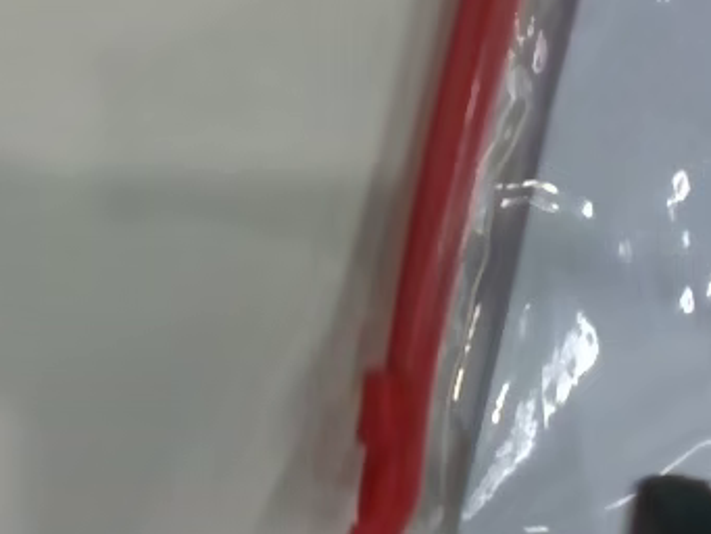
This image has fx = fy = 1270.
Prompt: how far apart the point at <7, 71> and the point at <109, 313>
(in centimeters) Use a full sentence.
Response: In the real scene, the point at <7, 71> and the point at <109, 313> are separated by 4 centimeters, point to point.

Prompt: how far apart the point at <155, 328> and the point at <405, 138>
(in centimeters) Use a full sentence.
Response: In the real scene, the point at <155, 328> and the point at <405, 138> are separated by 5 centimeters, point to point.

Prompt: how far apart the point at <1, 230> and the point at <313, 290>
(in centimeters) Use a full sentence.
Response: In the real scene, the point at <1, 230> and the point at <313, 290> are separated by 5 centimeters, point to point.

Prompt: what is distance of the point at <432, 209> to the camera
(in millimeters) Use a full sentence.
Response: The camera is separated from the point at <432, 209> by 202 millimeters.

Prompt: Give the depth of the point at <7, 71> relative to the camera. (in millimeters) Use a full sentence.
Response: The point at <7, 71> appears at a camera distance of 194 millimeters.

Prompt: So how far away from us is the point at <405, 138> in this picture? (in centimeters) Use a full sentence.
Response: The point at <405, 138> sits 21 centimeters from the camera.

